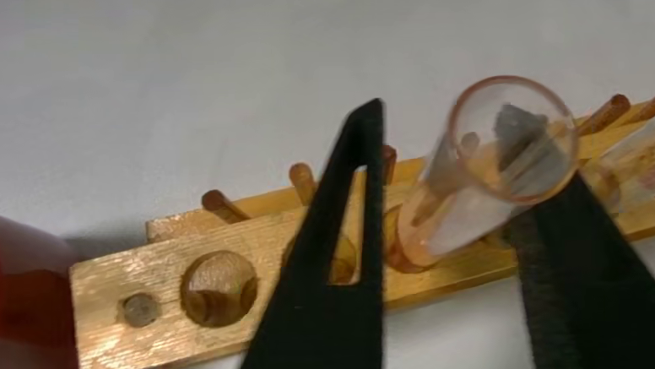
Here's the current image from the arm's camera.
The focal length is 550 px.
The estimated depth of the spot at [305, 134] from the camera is 0.280 m.
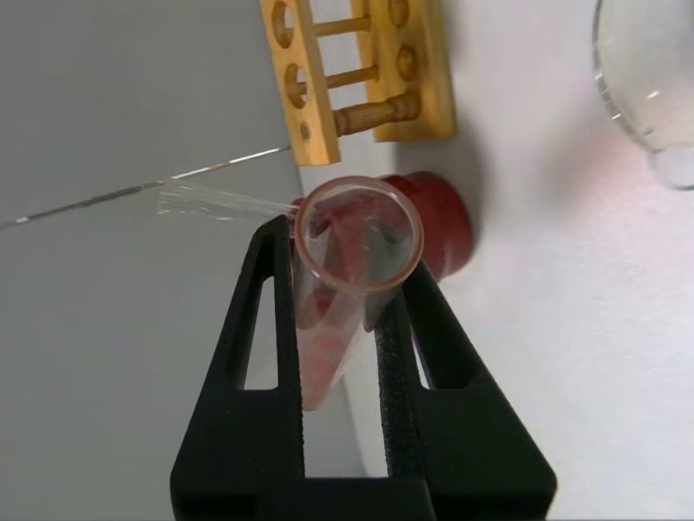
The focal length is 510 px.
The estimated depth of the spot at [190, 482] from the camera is 0.067 m.
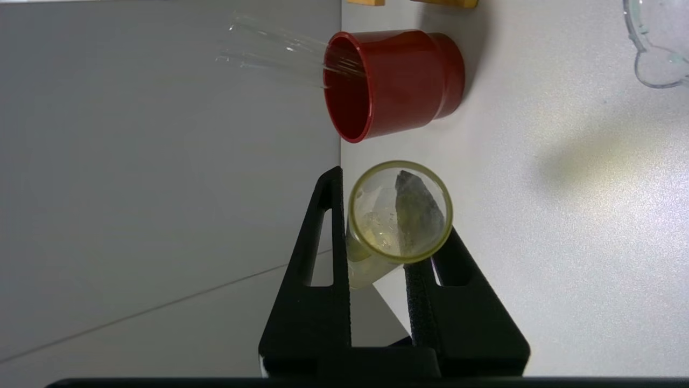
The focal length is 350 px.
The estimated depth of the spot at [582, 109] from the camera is 0.196 m.
